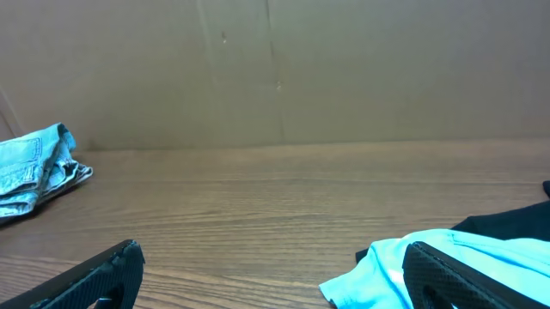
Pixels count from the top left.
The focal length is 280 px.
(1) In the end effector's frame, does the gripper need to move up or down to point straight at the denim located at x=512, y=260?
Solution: In gripper coordinates, pointing straight at the denim located at x=512, y=260 requires the gripper to move down.
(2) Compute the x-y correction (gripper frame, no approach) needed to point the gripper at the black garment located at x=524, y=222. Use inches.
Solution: Move the gripper 11.6 in right and 5.4 in down.
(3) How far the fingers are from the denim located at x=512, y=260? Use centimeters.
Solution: 31.0 cm, roughly.
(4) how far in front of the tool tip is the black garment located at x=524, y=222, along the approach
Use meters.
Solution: Around 0.192 m forward.
